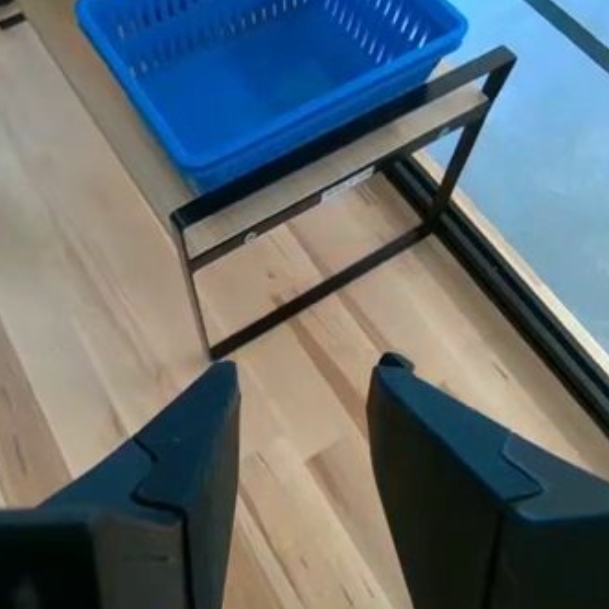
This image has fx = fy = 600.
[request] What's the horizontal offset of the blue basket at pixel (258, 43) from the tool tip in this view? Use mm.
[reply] Estimate: 9mm left.
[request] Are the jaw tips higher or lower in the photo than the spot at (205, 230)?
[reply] The jaw tips are lower in the photo.
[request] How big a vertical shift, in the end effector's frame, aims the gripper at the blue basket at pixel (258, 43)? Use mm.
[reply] About 65mm up.
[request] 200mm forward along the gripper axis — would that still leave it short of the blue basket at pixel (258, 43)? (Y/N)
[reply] Y.
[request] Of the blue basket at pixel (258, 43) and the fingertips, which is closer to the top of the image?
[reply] The blue basket at pixel (258, 43) is nearer the top of the image than the fingertips.
